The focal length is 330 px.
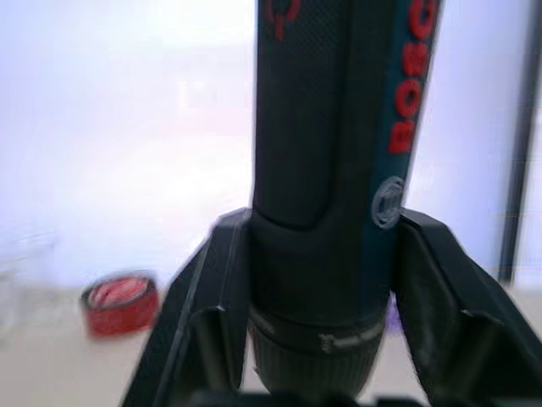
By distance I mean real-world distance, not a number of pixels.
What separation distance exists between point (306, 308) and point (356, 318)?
0.012 meters

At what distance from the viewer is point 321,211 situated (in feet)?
0.219

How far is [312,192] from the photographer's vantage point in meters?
0.067

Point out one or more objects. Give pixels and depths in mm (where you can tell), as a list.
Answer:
- electric screwdriver (339, 127): 62 mm
- red tape roll (118, 301)

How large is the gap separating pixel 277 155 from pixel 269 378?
6.1 cm

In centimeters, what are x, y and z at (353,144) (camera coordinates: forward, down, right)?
(6.2, -1.1, 1.5)

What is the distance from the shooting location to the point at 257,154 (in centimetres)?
7.7

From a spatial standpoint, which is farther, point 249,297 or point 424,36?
point 249,297

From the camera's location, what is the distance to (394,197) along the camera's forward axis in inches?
2.78

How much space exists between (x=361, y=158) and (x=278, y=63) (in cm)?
2.6

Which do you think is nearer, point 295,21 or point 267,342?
point 295,21

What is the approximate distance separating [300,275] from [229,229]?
0.020 meters

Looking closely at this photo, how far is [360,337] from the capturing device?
0.080 meters

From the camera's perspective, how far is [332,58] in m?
0.059

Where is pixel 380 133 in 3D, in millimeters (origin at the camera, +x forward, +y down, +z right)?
(63, -13, 21)

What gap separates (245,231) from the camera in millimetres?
81

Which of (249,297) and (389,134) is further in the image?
(249,297)

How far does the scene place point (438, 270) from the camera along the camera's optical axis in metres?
0.065
